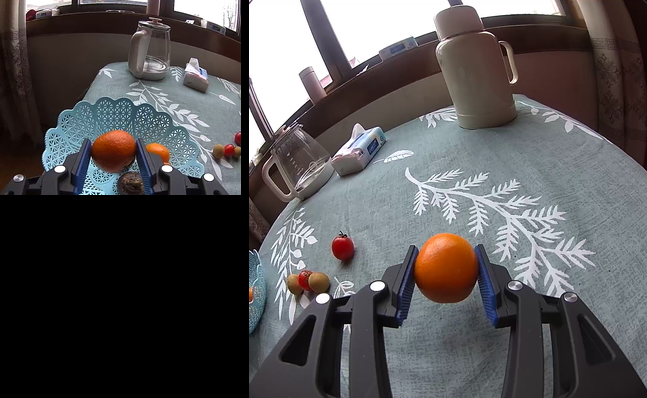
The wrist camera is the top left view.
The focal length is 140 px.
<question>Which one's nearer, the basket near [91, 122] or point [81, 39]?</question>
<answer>The basket near [91, 122] is nearer the lens.</answer>
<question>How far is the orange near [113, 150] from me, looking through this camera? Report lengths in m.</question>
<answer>Approximately 0.101 meters.</answer>
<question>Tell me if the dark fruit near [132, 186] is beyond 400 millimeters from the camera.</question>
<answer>No.</answer>
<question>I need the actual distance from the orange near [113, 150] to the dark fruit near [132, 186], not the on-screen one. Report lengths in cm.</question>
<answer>Looks like 8.6 centimeters.</answer>
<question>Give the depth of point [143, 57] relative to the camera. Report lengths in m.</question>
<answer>That's 0.428 meters.</answer>
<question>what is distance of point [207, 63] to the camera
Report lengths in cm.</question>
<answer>66.1 centimeters, roughly.</answer>
